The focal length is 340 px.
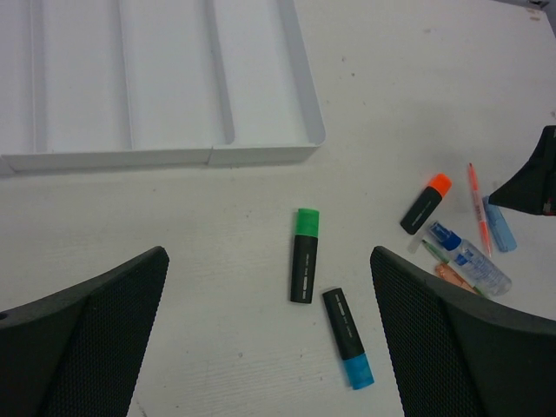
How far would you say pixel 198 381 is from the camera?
0.318 m

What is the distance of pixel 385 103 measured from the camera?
1.622 ft

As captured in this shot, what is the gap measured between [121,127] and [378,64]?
0.377 metres

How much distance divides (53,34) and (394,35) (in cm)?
47.4

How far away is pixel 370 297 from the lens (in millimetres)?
401

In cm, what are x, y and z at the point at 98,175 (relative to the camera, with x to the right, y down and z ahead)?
(-18.6, -3.5, 33.8)

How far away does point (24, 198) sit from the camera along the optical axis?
0.311 meters

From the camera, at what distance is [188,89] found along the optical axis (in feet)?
1.282

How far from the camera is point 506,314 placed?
2.87 inches

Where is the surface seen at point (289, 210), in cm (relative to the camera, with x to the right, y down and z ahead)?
(0.7, -0.1, 39.7)

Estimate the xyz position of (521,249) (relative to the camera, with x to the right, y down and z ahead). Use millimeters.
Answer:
(360, 58, 507)

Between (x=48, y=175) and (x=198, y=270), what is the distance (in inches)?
6.73

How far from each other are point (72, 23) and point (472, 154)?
1.847 ft

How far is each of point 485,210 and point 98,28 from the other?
56.1 centimetres

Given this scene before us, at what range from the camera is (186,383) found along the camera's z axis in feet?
1.031

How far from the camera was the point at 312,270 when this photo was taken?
0.373 meters

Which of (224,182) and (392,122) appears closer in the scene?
(224,182)

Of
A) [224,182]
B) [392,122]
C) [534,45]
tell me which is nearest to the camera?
[224,182]

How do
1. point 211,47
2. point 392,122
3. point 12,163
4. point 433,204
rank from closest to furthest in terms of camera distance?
1. point 12,163
2. point 211,47
3. point 433,204
4. point 392,122

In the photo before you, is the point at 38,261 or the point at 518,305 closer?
the point at 38,261

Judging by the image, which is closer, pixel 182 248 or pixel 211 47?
pixel 182 248

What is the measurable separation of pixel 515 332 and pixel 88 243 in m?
0.343

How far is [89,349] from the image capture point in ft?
0.296
